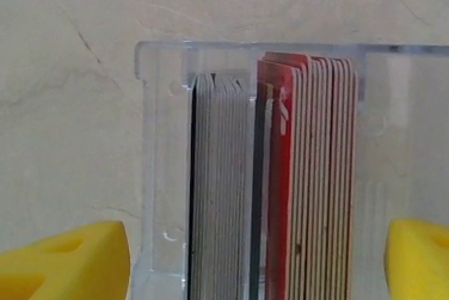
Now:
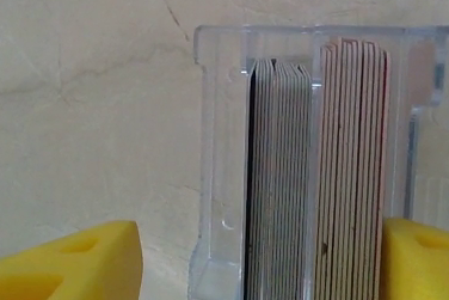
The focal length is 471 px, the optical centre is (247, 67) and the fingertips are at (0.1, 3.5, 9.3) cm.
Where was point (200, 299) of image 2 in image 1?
out of view
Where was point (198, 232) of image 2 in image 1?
[140, 245]
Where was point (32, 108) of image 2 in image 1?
out of view
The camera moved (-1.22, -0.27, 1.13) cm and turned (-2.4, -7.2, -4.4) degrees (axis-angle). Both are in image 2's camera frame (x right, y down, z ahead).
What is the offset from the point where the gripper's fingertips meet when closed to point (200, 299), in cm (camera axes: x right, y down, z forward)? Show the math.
Same point in image 1: out of view, so can't triangulate
Depth by eye: about 19.8 cm
Right of the camera = (x - centre x) * depth / focal length = (200 - 247) * 19.8 / 471 = -2.0 cm
Down from the camera = (y - centre y) * depth / focal length = (299 - 67) * 19.8 / 471 = 9.8 cm
Offset = (right, down, depth) - fingertips = (-2.0, 9.8, 19.8) - (0.1, 3.5, 9.3) = (-2.1, 6.3, 10.5) cm
Would the fingertips close on that exact spot? no
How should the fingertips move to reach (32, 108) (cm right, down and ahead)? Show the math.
Same point in image 1: out of view, so can't triangulate
Depth by eye: about 22.5 cm
Right of the camera = (x - centre x) * depth / focal length = (32 - 247) * 22.5 / 471 = -10.3 cm
Down from the camera = (y - centre y) * depth / focal length = (108 - 67) * 22.5 / 471 = 2.0 cm
Offset = (right, down, depth) - fingertips = (-10.3, 2.0, 22.5) - (0.1, 3.5, 9.3) = (-10.4, -1.5, 13.2) cm
Would the fingertips close on that exact spot? no
